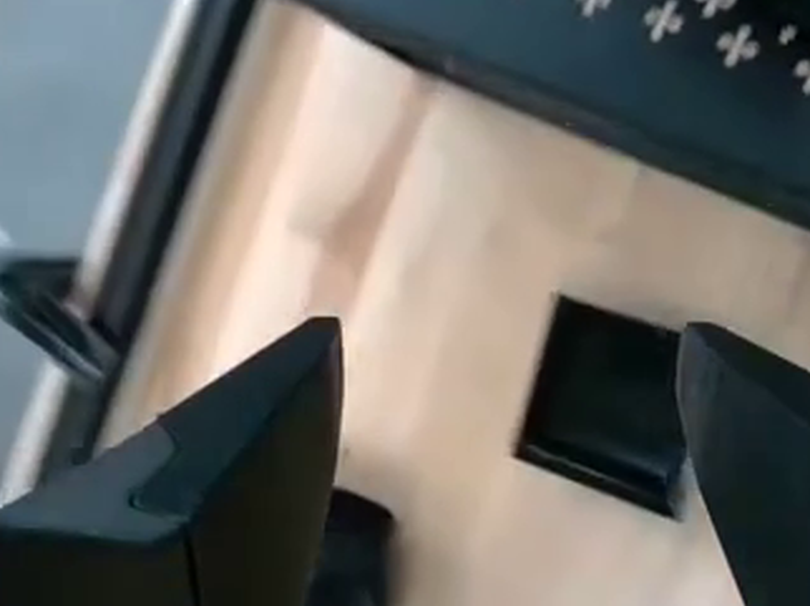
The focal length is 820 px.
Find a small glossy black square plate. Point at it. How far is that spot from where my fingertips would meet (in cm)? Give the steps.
Where the fingertips would meet: pixel (526, 366), depth ≈ 11.0 cm
Small glossy black square plate: pixel (604, 411), depth ≈ 29.5 cm
Forward = object depth − fingertip depth = 29.5 − 11.0 = 18.5 cm
Right of the fingertips ≈ 4.6 cm
Down from the fingertips ≈ 4.9 cm
Straight-line distance = √(forward² + right² + down²) = √(18.5² + 4.6² + 4.9²) = 19.7 cm
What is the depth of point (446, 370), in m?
0.327
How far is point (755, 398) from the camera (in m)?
0.085
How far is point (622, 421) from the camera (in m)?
0.292
